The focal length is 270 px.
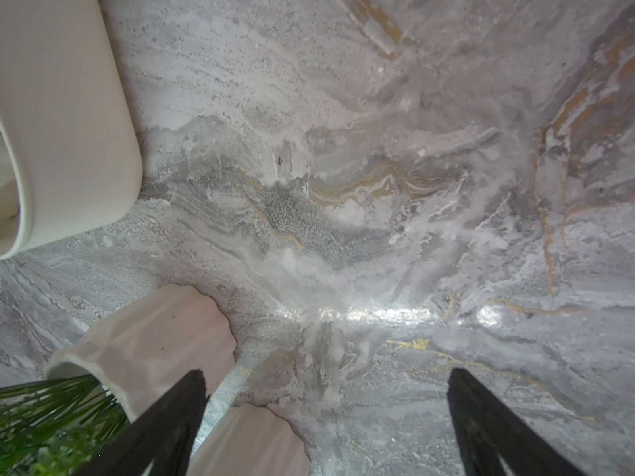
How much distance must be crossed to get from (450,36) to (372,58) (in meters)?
0.037

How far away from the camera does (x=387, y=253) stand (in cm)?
16.2

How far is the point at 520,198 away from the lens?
0.434ft

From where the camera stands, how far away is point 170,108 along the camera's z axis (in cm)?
18.6

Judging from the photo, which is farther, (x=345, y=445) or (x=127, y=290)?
(x=127, y=290)

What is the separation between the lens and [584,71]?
0.112m

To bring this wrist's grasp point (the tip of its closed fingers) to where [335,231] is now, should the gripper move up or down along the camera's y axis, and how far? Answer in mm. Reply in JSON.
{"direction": "up", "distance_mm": 53}

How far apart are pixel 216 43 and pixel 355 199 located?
12.4cm

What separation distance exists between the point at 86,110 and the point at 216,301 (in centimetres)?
14.4

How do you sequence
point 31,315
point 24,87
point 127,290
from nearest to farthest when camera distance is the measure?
1. point 24,87
2. point 127,290
3. point 31,315

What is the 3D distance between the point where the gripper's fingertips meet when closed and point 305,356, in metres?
0.113

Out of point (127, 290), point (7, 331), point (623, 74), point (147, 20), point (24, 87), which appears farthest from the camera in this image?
point (7, 331)

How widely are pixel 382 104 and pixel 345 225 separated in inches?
2.63

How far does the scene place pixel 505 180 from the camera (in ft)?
0.435

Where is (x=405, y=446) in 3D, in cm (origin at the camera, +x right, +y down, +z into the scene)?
(6.4, 14.1, 19.4)

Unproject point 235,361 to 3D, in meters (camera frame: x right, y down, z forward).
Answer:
(-0.069, 0.098, 0.230)

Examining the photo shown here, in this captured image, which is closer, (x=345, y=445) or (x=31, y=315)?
(x=345, y=445)

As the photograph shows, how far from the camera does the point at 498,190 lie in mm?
135

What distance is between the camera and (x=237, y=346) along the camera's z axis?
224 mm

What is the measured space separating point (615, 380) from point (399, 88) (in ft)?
0.605

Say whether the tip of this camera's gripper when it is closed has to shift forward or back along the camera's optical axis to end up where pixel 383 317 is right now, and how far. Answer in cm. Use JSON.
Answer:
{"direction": "forward", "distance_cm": 7.8}

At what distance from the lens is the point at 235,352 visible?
227 mm

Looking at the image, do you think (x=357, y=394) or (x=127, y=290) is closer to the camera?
(x=357, y=394)

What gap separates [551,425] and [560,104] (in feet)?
0.548

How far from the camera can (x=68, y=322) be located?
0.976ft

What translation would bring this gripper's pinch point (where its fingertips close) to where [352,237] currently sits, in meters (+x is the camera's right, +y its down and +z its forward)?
(0.019, -0.050, 0.071)

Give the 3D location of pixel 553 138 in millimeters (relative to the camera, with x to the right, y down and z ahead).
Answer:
(111, -44, 122)
